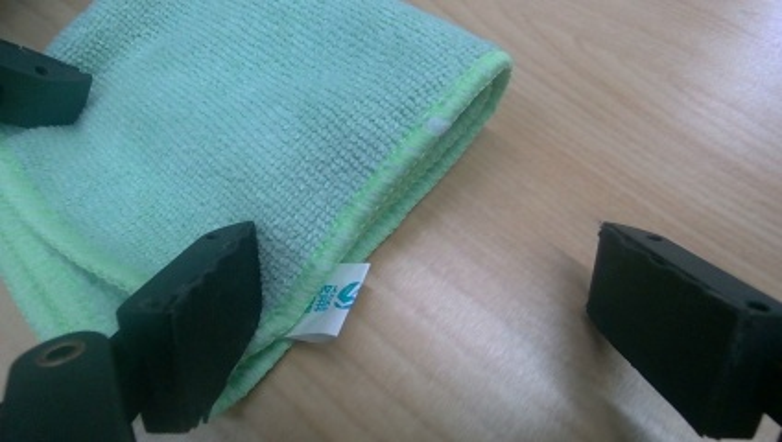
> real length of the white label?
close to 2.3 cm
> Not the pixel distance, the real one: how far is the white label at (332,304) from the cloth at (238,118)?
It's about 5.2 cm.
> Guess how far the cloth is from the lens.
9.9 cm or so.
